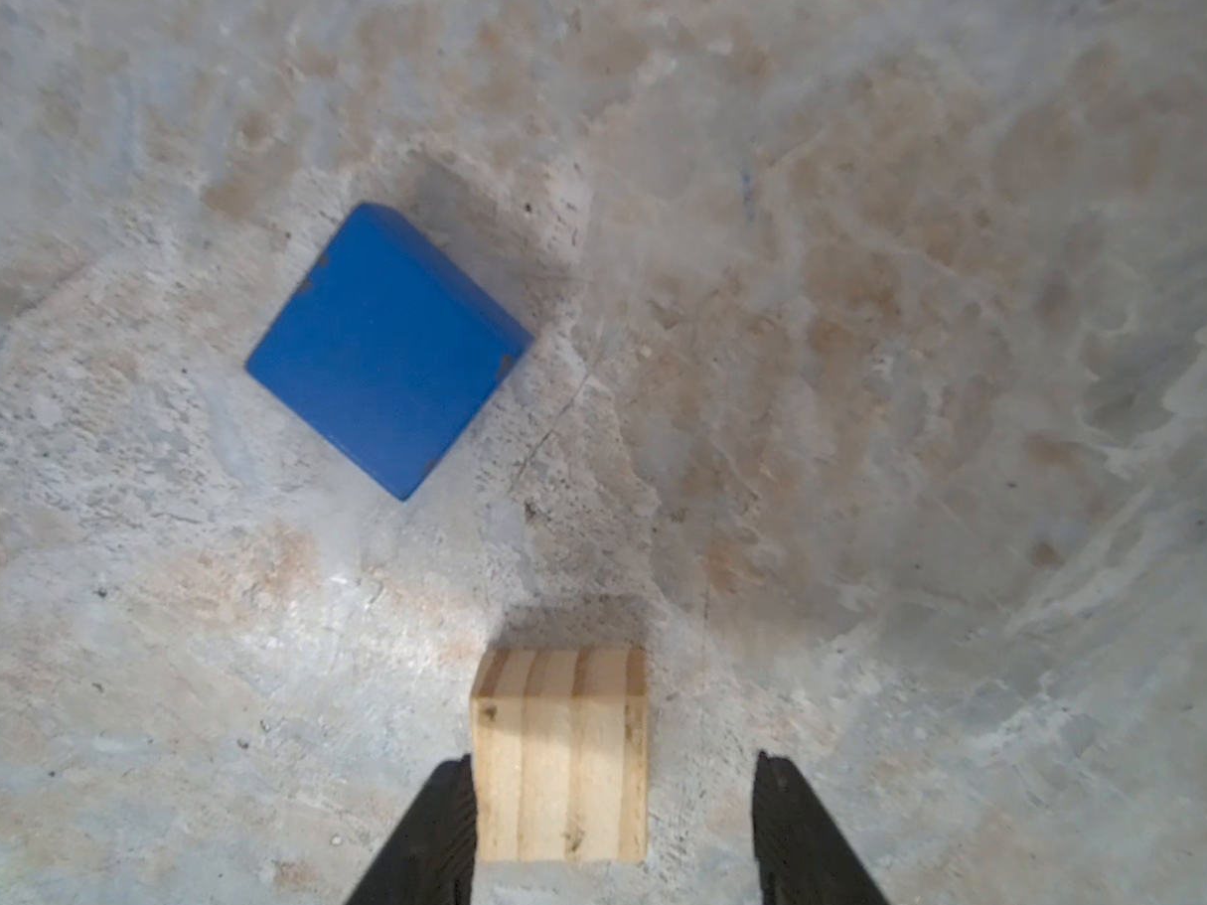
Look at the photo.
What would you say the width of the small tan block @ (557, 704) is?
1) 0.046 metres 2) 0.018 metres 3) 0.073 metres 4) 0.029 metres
4
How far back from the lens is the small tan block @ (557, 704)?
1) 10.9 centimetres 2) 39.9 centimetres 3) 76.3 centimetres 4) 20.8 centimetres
1
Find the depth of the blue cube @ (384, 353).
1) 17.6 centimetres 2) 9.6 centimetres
2
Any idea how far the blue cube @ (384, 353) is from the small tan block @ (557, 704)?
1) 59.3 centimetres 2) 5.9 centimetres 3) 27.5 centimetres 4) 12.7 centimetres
2
